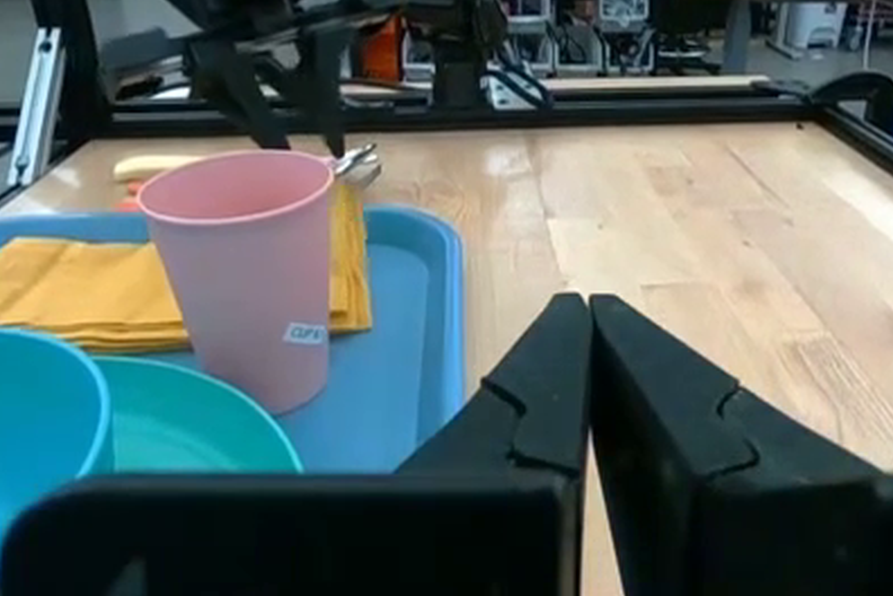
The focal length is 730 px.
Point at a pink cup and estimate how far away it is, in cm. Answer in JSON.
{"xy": [273, 274], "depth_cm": 29.4}
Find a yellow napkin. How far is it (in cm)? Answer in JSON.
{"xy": [84, 292], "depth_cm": 40.3}
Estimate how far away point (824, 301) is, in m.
0.416
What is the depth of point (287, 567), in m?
0.035
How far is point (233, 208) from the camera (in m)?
0.333
